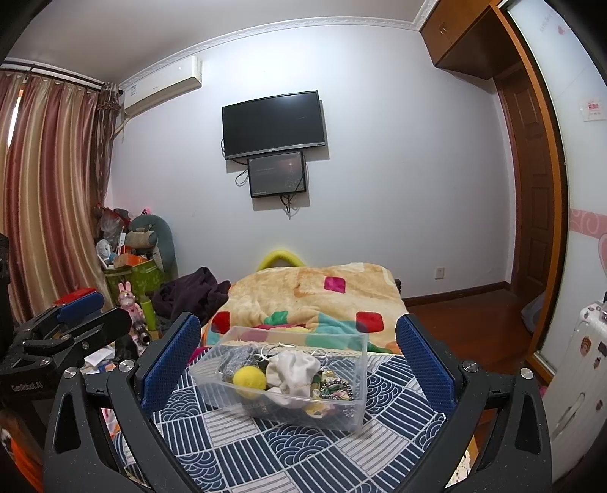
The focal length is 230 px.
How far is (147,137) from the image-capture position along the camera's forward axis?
1.604 meters

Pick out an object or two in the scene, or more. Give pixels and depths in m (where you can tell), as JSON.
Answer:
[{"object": "ball", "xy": [249, 381], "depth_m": 0.278}, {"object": "white suitcase", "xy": [580, 364]}, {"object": "patterned cloth", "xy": [265, 447], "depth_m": 0.226}]

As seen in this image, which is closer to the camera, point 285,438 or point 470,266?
point 285,438

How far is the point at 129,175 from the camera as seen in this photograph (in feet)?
5.531

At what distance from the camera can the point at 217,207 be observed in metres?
1.687

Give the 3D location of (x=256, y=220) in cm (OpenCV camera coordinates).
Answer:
(-29.2, -22.9, 168.6)

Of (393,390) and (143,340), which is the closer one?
(393,390)

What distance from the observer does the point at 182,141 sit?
1.590 meters

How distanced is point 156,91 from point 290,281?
1932 mm

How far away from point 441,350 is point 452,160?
1.933m

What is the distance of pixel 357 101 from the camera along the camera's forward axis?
1.415 meters

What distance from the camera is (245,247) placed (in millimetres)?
1739

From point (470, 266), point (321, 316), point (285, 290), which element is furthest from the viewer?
point (470, 266)

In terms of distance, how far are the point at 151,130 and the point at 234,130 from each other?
2.881 ft

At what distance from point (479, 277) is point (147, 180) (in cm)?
306.1

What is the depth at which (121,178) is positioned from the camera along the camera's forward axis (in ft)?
5.570

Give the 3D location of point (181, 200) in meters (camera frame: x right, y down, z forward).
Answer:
(-0.922, -0.411, 1.698)

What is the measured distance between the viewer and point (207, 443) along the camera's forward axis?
0.225 m
